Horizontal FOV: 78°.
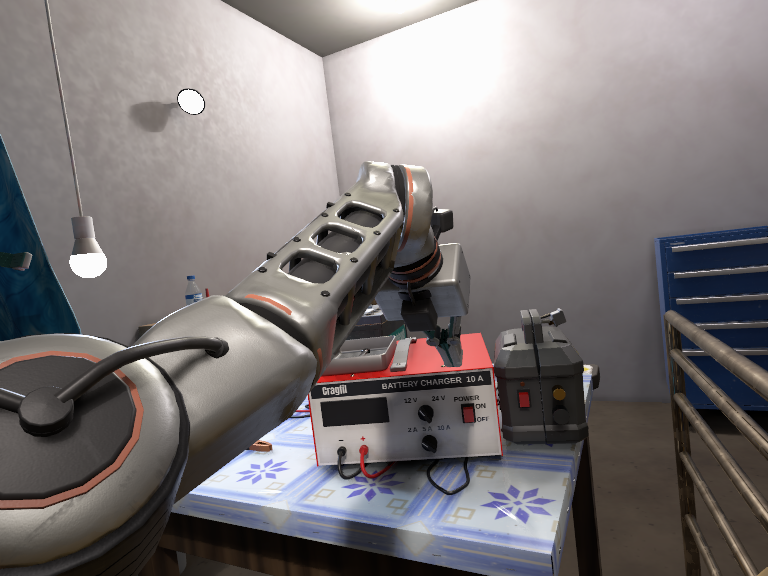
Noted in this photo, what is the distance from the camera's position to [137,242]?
83.03 inches

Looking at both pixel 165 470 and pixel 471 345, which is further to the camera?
pixel 471 345

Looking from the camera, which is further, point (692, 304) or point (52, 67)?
point (692, 304)

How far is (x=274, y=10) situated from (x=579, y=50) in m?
1.83

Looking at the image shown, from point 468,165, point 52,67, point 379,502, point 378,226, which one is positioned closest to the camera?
point 378,226

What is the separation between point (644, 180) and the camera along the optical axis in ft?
8.95

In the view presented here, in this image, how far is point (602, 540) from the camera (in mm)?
1622

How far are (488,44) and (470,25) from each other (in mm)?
182

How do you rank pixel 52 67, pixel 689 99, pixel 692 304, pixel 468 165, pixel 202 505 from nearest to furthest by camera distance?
pixel 202 505, pixel 52 67, pixel 692 304, pixel 689 99, pixel 468 165

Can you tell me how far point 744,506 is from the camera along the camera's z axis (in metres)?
1.71

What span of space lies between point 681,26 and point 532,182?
109.3cm

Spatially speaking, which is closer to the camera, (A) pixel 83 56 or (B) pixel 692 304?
(A) pixel 83 56

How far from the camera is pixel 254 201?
9.186 feet

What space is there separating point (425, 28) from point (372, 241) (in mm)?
3345

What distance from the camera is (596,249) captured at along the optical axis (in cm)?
288.0

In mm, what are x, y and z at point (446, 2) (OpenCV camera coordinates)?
(395, -1806, 3009)

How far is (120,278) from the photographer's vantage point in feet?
6.64

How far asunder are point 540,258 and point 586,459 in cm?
204.7

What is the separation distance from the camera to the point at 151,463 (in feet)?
0.57

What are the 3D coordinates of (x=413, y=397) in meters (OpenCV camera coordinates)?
(0.045, 0.166, 0.720)

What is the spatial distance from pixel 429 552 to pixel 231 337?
44.2cm

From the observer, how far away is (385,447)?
0.73m

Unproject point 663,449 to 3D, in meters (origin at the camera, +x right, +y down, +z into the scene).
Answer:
(1.306, 0.755, 2.223)
